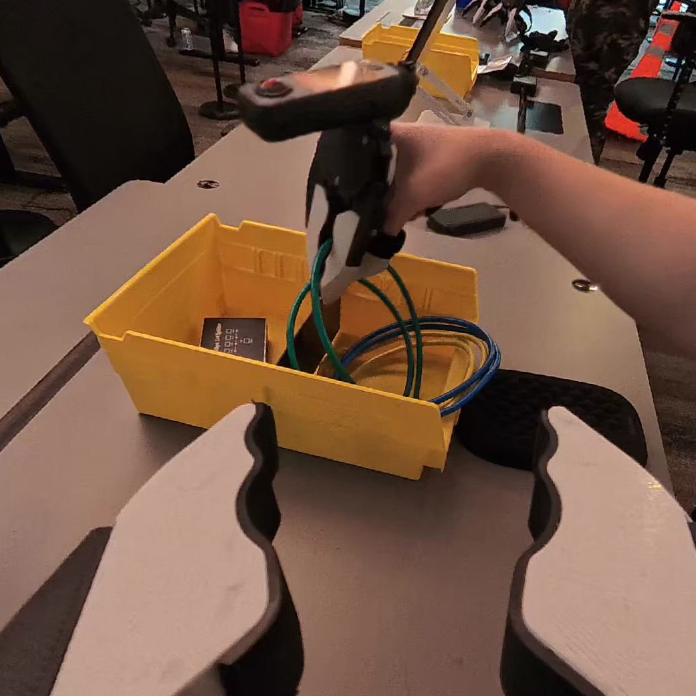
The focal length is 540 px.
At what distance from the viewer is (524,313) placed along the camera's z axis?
68.2cm

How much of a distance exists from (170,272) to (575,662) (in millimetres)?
533

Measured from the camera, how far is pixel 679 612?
0.064m

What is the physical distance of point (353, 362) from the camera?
0.580 m

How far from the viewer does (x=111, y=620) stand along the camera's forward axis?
72 mm

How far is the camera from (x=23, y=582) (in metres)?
0.374

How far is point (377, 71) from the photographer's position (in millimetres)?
415

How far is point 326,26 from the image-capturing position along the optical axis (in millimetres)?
5497

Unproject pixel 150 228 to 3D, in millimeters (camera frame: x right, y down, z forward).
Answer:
(-257, -148, 805)

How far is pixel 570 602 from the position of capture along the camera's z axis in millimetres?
67

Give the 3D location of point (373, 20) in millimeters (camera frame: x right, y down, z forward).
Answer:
(119, -1144, 2200)

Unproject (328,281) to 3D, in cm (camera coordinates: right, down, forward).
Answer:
(-1.2, -5.1, 48.6)

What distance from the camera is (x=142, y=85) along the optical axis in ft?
4.010
